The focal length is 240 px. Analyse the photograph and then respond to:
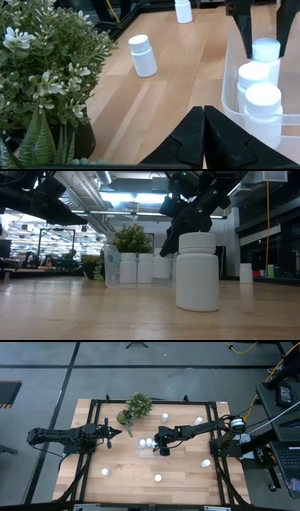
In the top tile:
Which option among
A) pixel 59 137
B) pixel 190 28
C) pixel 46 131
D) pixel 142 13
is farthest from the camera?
pixel 142 13

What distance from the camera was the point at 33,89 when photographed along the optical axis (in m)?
0.221

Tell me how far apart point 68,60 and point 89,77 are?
24 millimetres

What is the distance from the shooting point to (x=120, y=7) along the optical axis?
2543mm

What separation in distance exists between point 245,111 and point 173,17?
19.80 inches

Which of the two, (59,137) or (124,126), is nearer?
(59,137)

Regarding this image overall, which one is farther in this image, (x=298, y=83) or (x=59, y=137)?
(x=298, y=83)

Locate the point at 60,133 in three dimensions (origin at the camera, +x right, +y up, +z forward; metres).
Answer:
(-0.080, -0.045, 0.231)

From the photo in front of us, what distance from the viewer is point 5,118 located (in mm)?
222

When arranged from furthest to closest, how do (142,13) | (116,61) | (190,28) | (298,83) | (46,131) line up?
(142,13) → (190,28) → (116,61) → (298,83) → (46,131)

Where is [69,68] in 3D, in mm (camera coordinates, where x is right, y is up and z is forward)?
(-72, 15, 230)

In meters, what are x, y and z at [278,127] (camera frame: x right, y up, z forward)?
(0.130, -0.044, 0.230)

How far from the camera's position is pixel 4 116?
22.1 centimetres

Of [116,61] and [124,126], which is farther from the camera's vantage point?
[116,61]

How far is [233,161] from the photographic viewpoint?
61 mm

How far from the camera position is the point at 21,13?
23.8cm

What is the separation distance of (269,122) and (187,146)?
0.197 meters

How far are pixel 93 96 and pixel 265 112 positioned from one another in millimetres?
313

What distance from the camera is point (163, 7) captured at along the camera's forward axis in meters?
0.762

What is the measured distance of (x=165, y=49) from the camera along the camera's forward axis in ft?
1.784

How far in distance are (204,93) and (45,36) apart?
0.814ft

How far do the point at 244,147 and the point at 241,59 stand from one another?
1.117 feet

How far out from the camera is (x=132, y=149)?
12.85 inches
